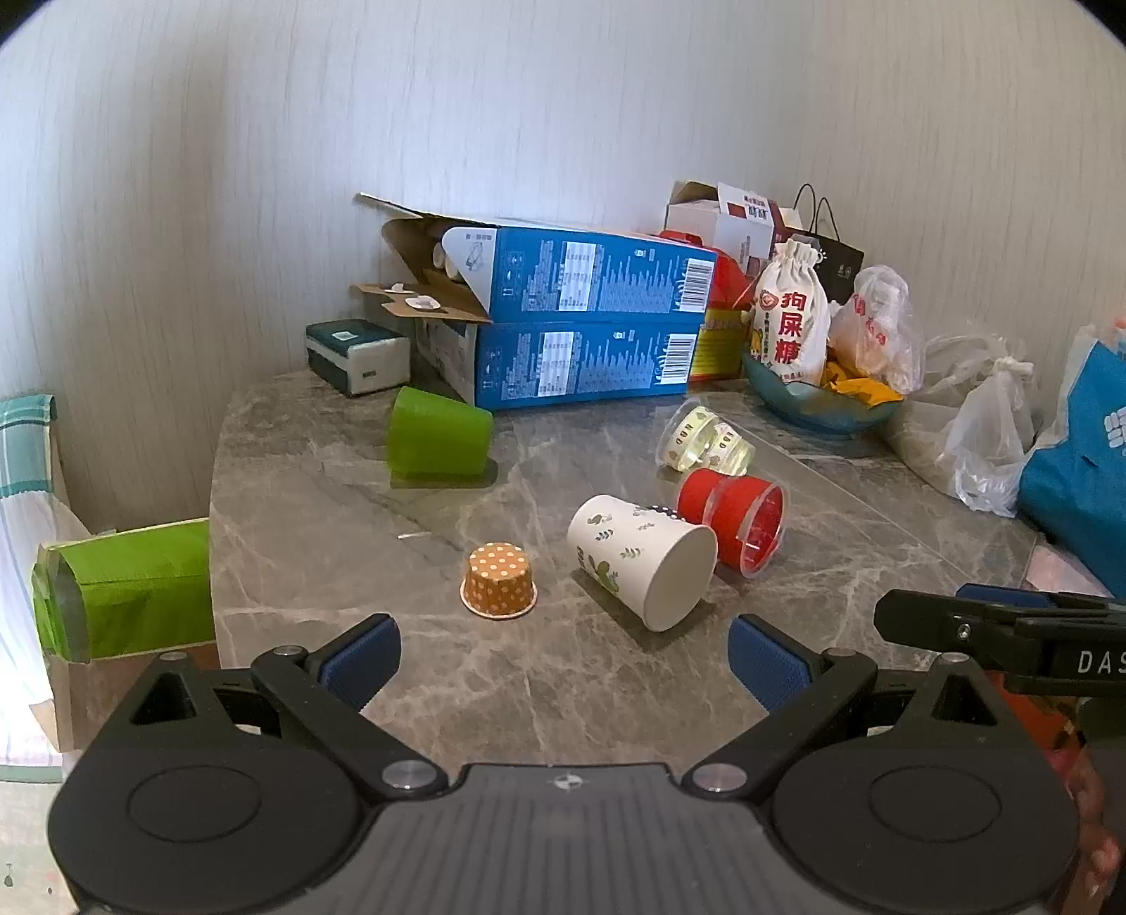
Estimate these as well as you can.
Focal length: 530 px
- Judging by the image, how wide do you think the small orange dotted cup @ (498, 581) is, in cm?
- Width-wise, the small orange dotted cup @ (498, 581) comes in at 4.3 centimetres.
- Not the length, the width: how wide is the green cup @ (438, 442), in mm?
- The real-world width of the green cup @ (438, 442) is close to 85 millimetres.
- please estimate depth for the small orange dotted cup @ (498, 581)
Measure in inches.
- The small orange dotted cup @ (498, 581) appears at a camera distance of 12.1 inches.
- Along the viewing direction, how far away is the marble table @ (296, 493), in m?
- The camera is separated from the marble table @ (296, 493) by 0.407 metres.
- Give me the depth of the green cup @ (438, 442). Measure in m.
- Relative to the camera, the green cup @ (438, 442) sits at a depth of 0.420 metres.
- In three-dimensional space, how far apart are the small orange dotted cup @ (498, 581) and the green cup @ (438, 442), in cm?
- Between the small orange dotted cup @ (498, 581) and the green cup @ (438, 442), the distance is 16.1 centimetres.
